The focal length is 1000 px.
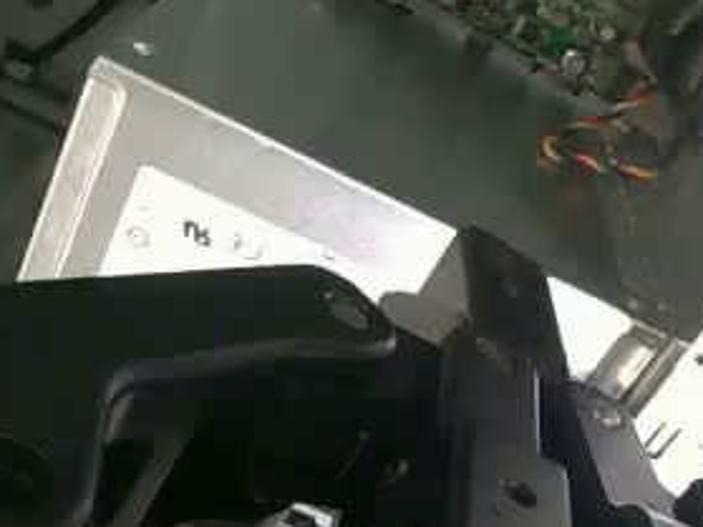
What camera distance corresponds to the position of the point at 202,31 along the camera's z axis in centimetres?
24.4

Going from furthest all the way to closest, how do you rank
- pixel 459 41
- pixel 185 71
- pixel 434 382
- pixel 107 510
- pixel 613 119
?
pixel 459 41
pixel 613 119
pixel 185 71
pixel 434 382
pixel 107 510

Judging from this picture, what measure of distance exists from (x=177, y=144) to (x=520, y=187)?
0.09 meters

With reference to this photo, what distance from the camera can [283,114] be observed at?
0.23 m

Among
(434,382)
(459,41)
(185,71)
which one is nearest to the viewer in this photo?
(434,382)

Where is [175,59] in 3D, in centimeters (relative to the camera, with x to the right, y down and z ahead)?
(-3.8, -4.4, 22.5)

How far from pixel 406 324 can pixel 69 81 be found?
28.2cm

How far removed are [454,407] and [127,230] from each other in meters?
0.14

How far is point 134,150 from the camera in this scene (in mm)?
217

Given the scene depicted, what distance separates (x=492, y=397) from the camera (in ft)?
0.35

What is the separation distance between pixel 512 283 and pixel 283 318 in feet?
0.16

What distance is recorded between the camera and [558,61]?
1.123 feet

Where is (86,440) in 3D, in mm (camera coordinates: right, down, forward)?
(-20, 14, 78)

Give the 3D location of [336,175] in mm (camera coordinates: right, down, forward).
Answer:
(-3, -19, 216)

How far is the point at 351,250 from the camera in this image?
22.3cm

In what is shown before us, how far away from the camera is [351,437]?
110mm

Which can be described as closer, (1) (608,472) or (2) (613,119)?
(1) (608,472)

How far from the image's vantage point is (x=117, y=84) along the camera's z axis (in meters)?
0.21

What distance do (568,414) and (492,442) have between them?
23mm

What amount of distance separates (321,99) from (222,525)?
6.10 inches

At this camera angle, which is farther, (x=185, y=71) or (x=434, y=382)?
(x=185, y=71)

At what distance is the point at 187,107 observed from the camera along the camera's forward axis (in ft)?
0.69
